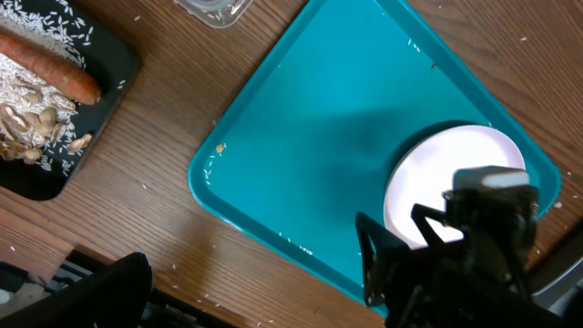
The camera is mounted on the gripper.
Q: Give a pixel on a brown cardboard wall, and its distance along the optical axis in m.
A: I can't spot any brown cardboard wall.
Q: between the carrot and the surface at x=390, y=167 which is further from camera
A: The surface at x=390, y=167, I'd say.
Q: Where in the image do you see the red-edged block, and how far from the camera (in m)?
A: I can't see the red-edged block here.
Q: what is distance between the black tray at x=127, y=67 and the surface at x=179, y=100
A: Straight line: 0.055m.
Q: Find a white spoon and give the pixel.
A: I can't spot any white spoon.
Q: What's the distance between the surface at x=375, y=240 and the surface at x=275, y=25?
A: It's about 0.225m.
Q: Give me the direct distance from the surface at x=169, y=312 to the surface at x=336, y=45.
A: 0.377m or so.
